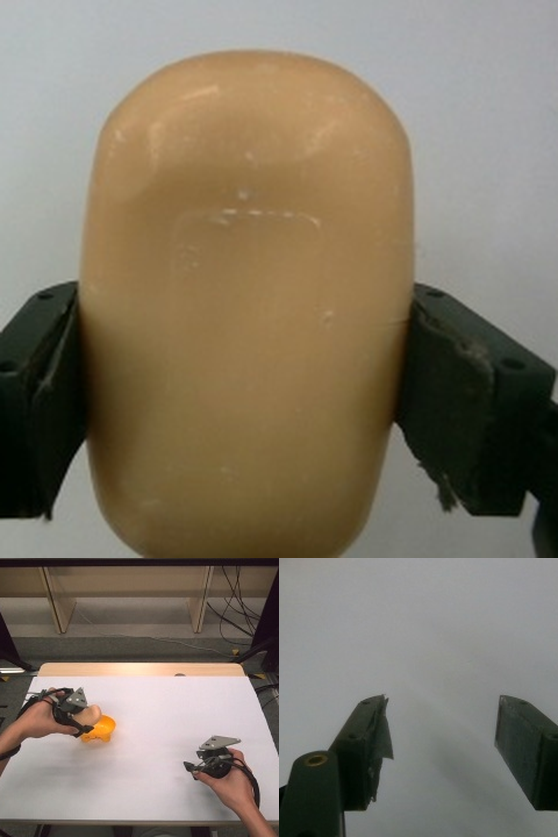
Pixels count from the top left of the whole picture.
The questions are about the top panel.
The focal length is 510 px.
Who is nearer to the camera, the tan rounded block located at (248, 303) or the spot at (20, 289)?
The tan rounded block located at (248, 303) is in front.
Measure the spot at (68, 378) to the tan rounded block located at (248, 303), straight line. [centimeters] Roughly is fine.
Roughly 3 centimeters in a straight line.
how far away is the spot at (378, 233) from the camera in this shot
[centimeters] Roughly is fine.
It's 8 centimeters away.
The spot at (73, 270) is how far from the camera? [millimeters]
The camera is 211 millimeters from the spot at (73, 270).
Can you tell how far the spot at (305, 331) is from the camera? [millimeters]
It's about 81 millimeters away.
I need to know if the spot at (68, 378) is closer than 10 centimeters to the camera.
Yes.
